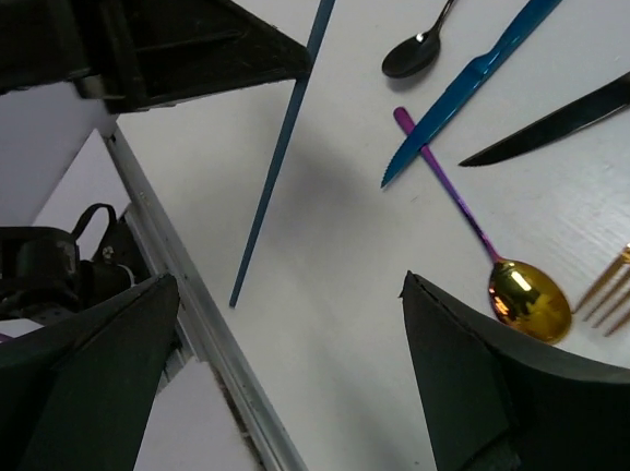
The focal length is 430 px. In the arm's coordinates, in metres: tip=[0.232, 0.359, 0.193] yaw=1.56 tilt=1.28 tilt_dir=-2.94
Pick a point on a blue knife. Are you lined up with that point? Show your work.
Blue knife: at (483, 61)
Where the gripper would land if lowered vertically: (450, 332)
Error right in the picture ≈ 0.047 m
Error up in the picture ≈ 0.191 m
Picture right, in the arm's axes = (cos(yaw), sin(yaw)) = (cos(1.56), sin(1.56)) = (0.011, 1.000)
Picture up, in the arm's axes = (-sin(yaw), cos(yaw)) = (-1.000, 0.011)
Move = error right × picture right + error up × picture up = 0.047 × (0.011, 1.000) + 0.191 × (-1.000, 0.011) = (-0.190, 0.049) m
Target = tip + move = (0.232, 0.359) + (-0.190, 0.049) = (0.042, 0.408) m
Length of the move = √((-0.190)² + 0.049²) = 0.196 m
Lined up (within 0.02 m)? 0.196 ≥ 0.02, so no
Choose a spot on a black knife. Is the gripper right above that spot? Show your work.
Black knife: at (570, 116)
Where the gripper would land if lowered vertically: (450, 332)
Error right in the picture ≈ 0.093 m
Error up in the picture ≈ 0.130 m
Picture right, in the arm's axes = (cos(yaw), sin(yaw)) = (cos(1.56), sin(1.56)) = (0.011, 1.000)
Picture up, in the arm's axes = (-sin(yaw), cos(yaw)) = (-1.000, 0.011)
Move = error right × picture right + error up × picture up = 0.093 × (0.011, 1.000) + 0.130 × (-1.000, 0.011) = (-0.129, 0.094) m
Target = tip + move = (0.232, 0.359) + (-0.129, 0.094) = (0.103, 0.453) m
Length of the move = √((-0.129)² + 0.094²) = 0.160 m
Lined up (within 0.02 m)? 0.160 ≥ 0.02, so no
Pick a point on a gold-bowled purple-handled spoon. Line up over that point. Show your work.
Gold-bowled purple-handled spoon: at (526, 296)
Where the gripper would land if lowered vertically: (450, 332)
Error right in the picture ≈ 0.051 m
Error up in the picture ≈ 0.018 m
Picture right, in the arm's axes = (cos(yaw), sin(yaw)) = (cos(1.56), sin(1.56)) = (0.011, 1.000)
Picture up, in the arm's axes = (-sin(yaw), cos(yaw)) = (-1.000, 0.011)
Move = error right × picture right + error up × picture up = 0.051 × (0.011, 1.000) + 0.018 × (-1.000, 0.011) = (-0.017, 0.051) m
Target = tip + move = (0.232, 0.359) + (-0.017, 0.051) = (0.215, 0.410) m
Length of the move = √((-0.017)² + 0.051²) = 0.054 m
Already lined up (within 0.02 m)? 0.054 ≥ 0.02, so no
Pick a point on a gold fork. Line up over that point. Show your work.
Gold fork: at (622, 281)
Where the gripper would land if lowered vertically: (450, 332)
Error right in the picture ≈ 0.100 m
Error up in the picture ≈ 0.022 m
Picture right, in the arm's axes = (cos(yaw), sin(yaw)) = (cos(1.56), sin(1.56)) = (0.011, 1.000)
Picture up, in the arm's axes = (-sin(yaw), cos(yaw)) = (-1.000, 0.011)
Move = error right × picture right + error up × picture up = 0.100 × (0.011, 1.000) + 0.022 × (-1.000, 0.011) = (-0.021, 0.100) m
Target = tip + move = (0.232, 0.359) + (-0.021, 0.100) = (0.211, 0.459) m
Length of the move = √((-0.021)² + 0.100²) = 0.102 m
Already lined up (within 0.02 m)? 0.102 ≥ 0.02, so no
